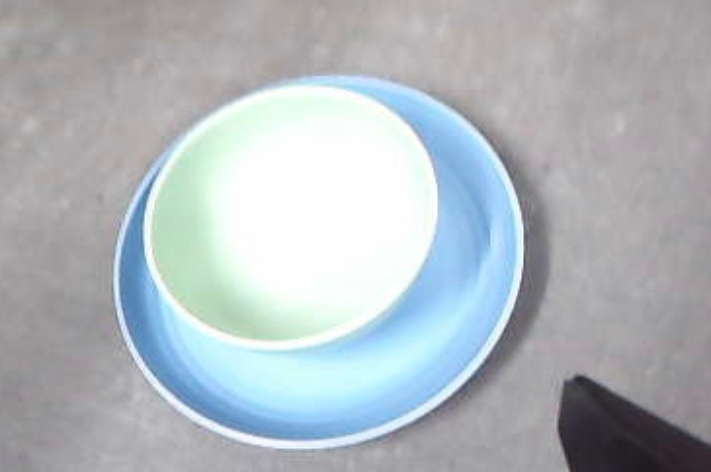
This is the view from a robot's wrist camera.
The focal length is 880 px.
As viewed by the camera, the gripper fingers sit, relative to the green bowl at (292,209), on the left.
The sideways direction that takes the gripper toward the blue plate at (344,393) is right.
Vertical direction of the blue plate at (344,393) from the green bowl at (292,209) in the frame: down
